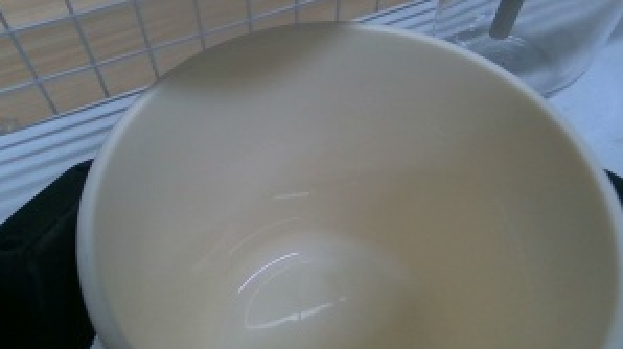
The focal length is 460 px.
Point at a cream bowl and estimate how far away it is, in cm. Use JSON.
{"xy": [343, 214], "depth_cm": 12.2}
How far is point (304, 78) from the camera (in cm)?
9.7
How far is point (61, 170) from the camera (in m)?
0.189
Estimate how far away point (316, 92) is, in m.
0.099
